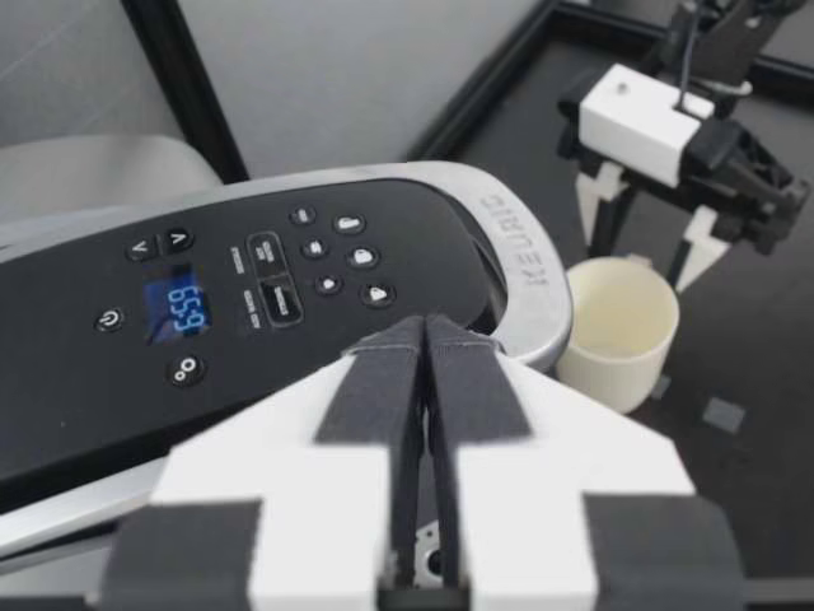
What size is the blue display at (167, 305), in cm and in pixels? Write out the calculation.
Actual size ≈ 1.7 cm
Opposite edges: (146, 310), (204, 297)
Size in pixels = sqrt((204 - 146)^2 + (310 - 297)^2) = 59 px
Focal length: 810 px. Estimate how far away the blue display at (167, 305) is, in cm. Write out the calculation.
Distance from the camera = focal length * actual size / size in pixels = 810 * 1.7 / 59 = 23.3 cm
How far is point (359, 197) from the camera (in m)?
0.274
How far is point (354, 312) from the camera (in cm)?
24.2
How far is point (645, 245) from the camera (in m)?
0.573
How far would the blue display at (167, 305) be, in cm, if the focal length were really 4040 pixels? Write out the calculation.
Distance from the camera = focal length * actual size / size in pixels = 4040 * 1.7 / 59 = 116.4 cm
